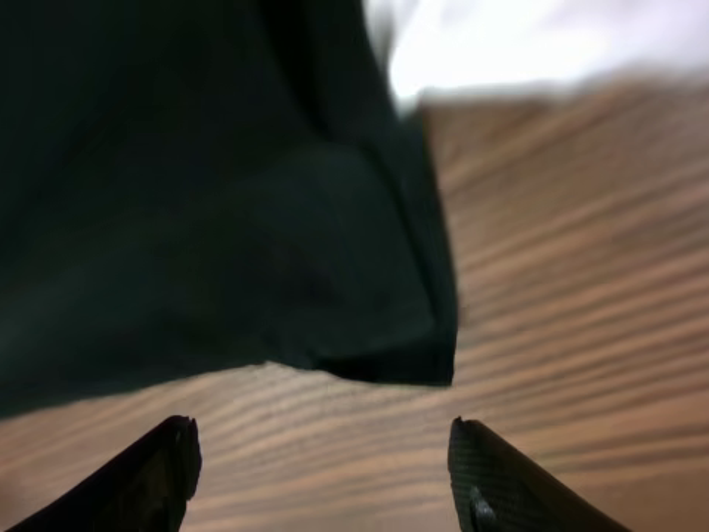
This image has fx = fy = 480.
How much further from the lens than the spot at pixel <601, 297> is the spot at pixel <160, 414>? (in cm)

About 7.3 centimeters.

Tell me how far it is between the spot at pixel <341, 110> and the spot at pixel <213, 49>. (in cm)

About 3.3 centimeters.

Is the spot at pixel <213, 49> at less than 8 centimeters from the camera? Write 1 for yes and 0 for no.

0

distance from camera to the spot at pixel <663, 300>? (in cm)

About 13.4 centimeters.

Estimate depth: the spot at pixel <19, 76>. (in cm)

About 12.0 centimeters.

